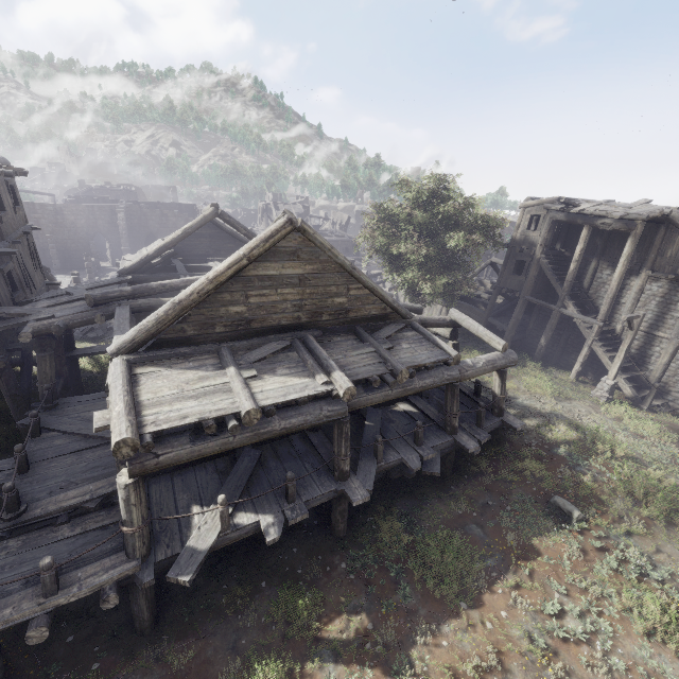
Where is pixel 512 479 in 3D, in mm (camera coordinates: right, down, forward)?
(5616, 4517, 10992)

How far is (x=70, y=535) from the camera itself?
7.05 meters

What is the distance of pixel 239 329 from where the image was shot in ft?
29.0

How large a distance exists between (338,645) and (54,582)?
5335 mm

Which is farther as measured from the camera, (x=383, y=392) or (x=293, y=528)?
(x=293, y=528)

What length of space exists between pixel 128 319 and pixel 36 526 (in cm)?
536

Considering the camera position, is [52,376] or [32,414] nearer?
[32,414]

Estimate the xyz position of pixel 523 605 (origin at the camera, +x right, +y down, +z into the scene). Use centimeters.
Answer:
(401, 579, 740)

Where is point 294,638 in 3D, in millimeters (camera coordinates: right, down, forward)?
(-933, 6178, 7023)

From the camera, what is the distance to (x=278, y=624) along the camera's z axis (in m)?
7.14

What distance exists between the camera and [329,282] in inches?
380

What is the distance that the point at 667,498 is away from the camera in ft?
30.9

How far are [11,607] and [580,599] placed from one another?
36.0 feet

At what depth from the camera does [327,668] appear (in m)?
6.46

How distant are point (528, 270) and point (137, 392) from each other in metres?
22.9

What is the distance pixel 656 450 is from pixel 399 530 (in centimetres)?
1057

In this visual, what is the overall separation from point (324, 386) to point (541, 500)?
767cm

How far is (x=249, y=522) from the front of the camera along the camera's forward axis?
7.47 meters

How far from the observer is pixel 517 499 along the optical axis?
10.3m

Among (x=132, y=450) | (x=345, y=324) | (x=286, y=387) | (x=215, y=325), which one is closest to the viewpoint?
(x=132, y=450)

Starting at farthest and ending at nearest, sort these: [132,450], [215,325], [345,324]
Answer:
[345,324], [215,325], [132,450]

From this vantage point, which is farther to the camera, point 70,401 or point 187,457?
point 70,401

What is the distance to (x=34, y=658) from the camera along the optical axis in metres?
6.50
